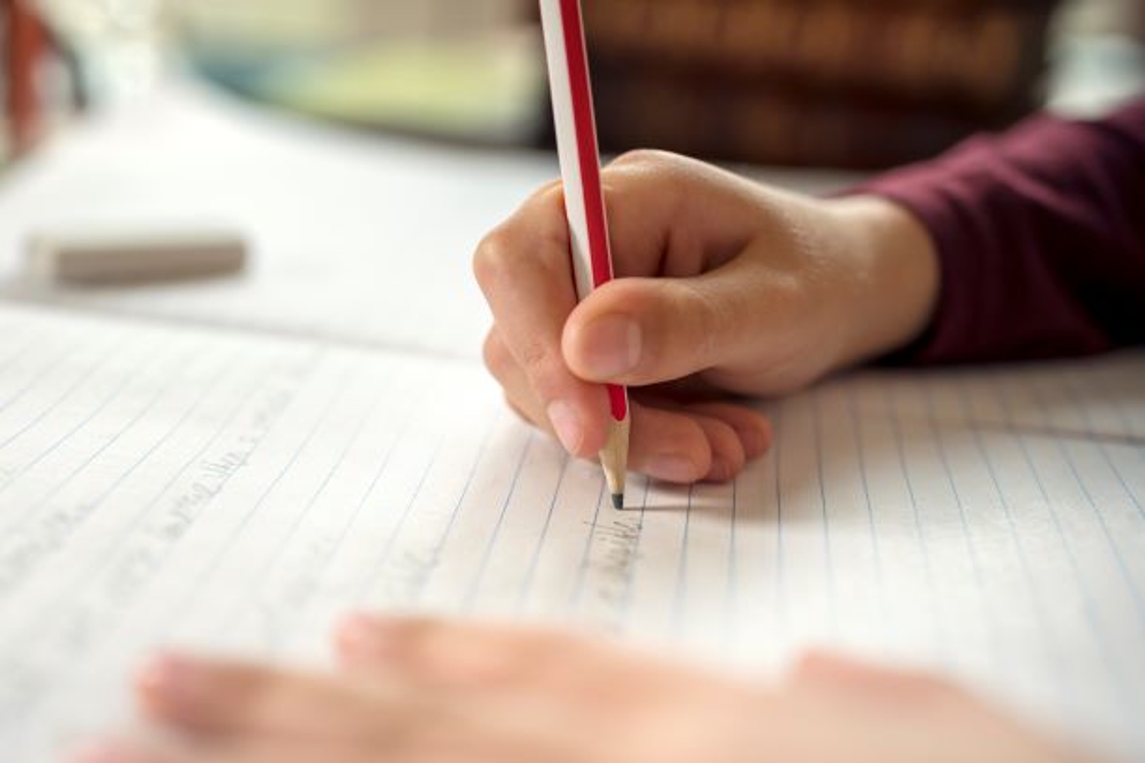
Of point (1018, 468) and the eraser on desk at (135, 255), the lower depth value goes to point (1018, 468).
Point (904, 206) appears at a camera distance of 39.4 cm.
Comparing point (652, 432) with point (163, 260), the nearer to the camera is point (652, 432).
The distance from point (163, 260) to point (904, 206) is 17.4 cm.
